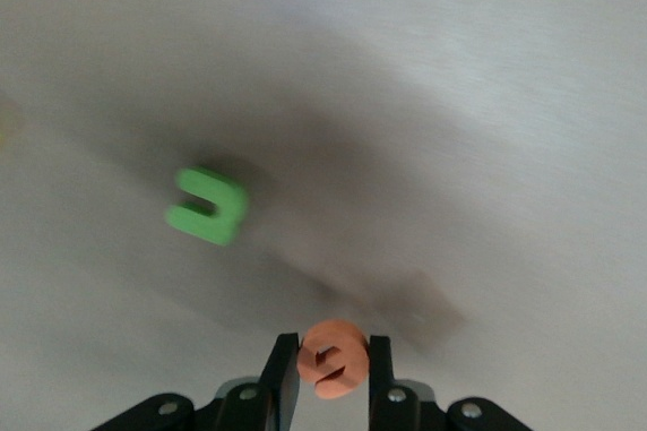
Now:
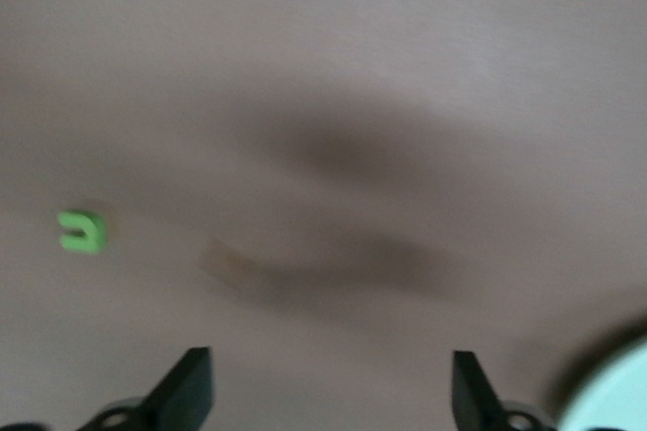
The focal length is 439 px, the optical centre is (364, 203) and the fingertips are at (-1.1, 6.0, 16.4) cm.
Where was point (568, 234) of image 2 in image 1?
out of view
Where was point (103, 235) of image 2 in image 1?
[242, 216]
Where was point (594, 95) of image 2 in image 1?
out of view
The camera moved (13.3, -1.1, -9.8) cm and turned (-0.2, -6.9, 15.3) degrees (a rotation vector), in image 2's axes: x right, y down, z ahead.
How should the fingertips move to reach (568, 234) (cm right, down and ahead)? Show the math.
Match in image 1: out of view, so can't triangulate
Depth ≈ 24.6 cm
Right of the camera = (x - centre x) × depth / focal length = (568 - 364) × 24.6 / 439 = 11.4 cm
Down from the camera = (y - centre y) × depth / focal length = (234 - 203) × 24.6 / 439 = 1.7 cm
Offset = (right, down, depth) - fingertips = (11.4, 1.7, 24.6) - (-1.1, 6.0, 16.4) = (12.5, -4.3, 8.2) cm
Would the fingertips close on that exact spot? no
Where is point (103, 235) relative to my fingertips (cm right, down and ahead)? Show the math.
Match in image 1: (242, 216)
Lens distortion: small
Corrected for the turn = (242, 216) rotated by (0.2, 6.9, -15.3) degrees = (304, 238)
Parallax in x = 304 - 103 = 201 px
Pixels from centre = 304 - 364 = -60 px
Depth = (focal length × move right - pixels from centre × move ahead) / parallax = (439 × 13.3 - (-60) × (-9.8)) / 201 = (5838.7 - 588) / 201 = 5250.7 / 201 = 26.1 cm
Right of the camera ≈ -15.7 cm
Down from the camera ≈ 1.9 cm
Offset = (right, down, depth) - fingertips = (-15.7, 1.9, 26.1) - (-1.1, 6.0, 16.4) = (-14.6, -4.1, 9.7) cm
Would the fingertips close on that exact spot? no
